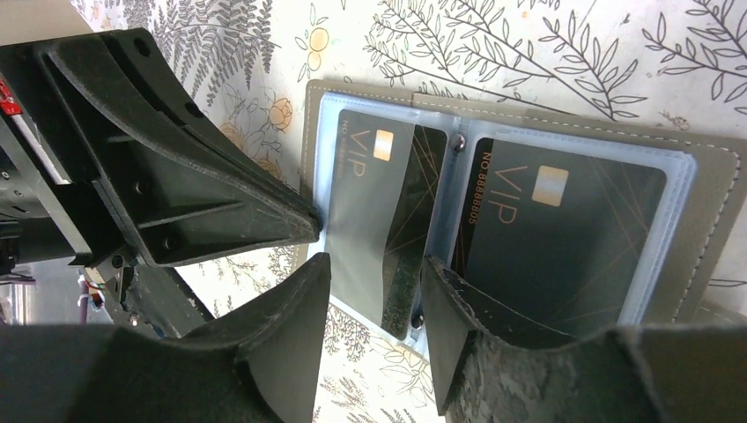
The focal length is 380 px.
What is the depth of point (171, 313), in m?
0.310
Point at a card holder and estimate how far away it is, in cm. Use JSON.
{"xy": [364, 207], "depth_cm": 16.0}
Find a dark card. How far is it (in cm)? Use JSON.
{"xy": [558, 211], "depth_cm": 11.2}
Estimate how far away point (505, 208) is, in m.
0.122
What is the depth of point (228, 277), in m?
0.251
